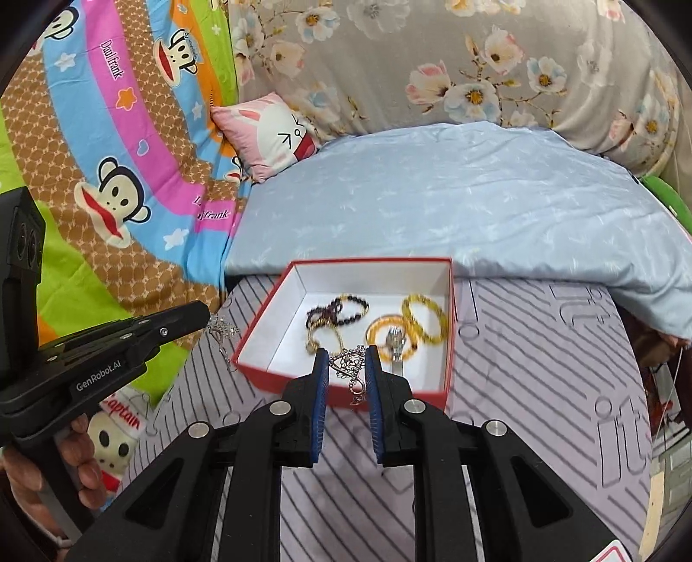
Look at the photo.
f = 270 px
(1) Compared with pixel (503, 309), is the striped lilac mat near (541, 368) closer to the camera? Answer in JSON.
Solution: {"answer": true}
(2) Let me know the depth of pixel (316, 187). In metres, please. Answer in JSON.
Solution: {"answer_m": 0.668}
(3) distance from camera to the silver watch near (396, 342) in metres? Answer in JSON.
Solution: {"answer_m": 0.314}
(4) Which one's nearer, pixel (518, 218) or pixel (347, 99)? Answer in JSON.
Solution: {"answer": "pixel (518, 218)"}
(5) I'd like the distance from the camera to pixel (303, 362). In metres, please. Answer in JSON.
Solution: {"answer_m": 0.330}
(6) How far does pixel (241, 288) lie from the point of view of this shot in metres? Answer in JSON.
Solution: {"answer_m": 0.481}
